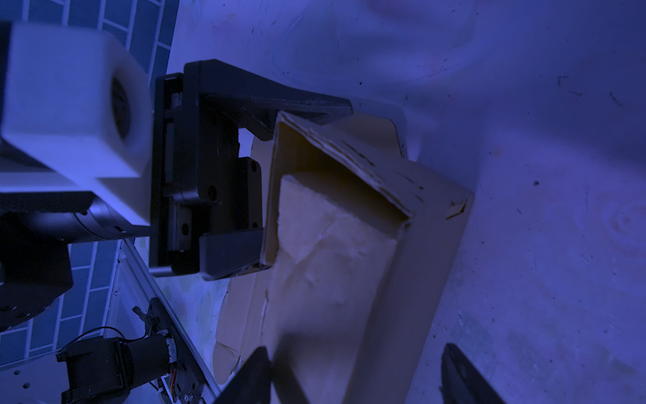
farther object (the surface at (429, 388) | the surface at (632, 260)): The surface at (429, 388)
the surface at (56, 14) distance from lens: 49.2 cm
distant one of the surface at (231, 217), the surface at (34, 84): The surface at (231, 217)
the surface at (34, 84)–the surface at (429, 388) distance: 27.0 cm
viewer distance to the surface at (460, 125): 20.7 cm
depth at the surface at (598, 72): 15.4 cm
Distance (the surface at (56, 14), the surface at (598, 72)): 70.6 cm
